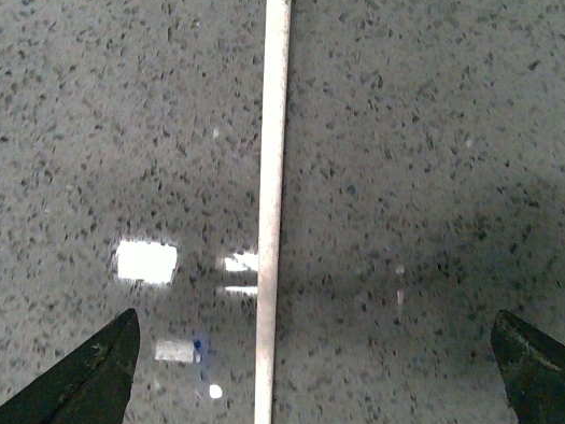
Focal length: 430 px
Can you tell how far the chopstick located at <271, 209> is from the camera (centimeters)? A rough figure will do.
13 cm
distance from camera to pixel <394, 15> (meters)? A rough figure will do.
0.13 m
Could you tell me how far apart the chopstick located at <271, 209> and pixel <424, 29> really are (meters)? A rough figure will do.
0.07 m
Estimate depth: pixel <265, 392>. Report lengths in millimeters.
140 mm
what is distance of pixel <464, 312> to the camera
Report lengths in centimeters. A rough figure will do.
14 cm
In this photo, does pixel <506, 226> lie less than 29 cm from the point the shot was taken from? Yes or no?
yes
